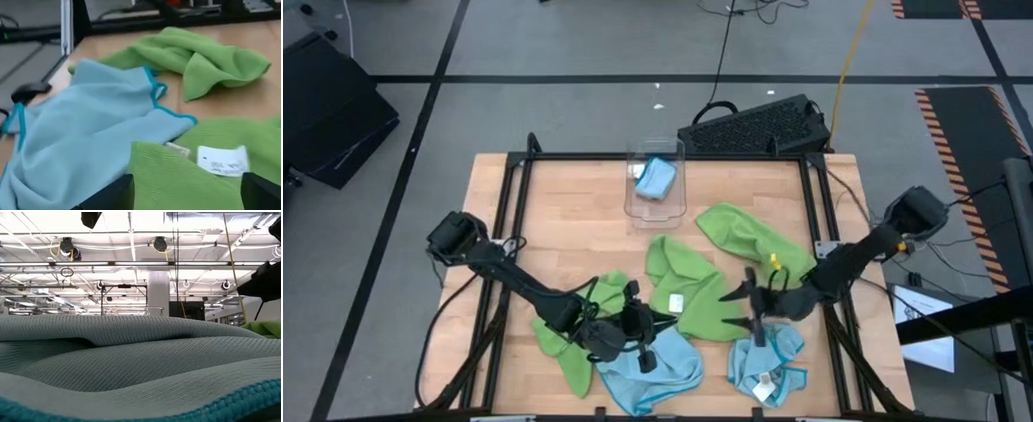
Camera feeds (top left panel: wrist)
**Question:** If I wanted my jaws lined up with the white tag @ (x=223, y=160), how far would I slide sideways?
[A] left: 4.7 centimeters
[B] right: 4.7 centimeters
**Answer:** B

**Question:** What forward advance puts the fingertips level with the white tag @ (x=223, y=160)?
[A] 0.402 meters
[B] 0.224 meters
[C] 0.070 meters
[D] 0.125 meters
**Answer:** D

